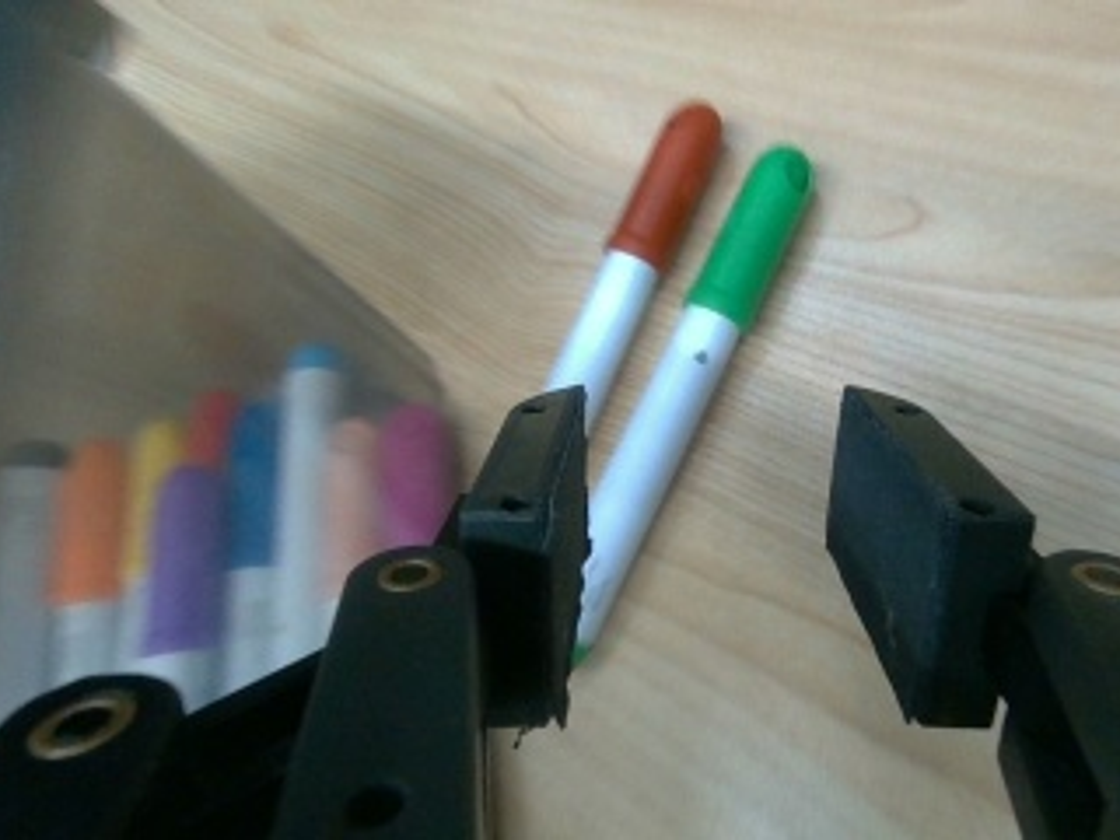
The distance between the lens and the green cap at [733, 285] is 18 cm.
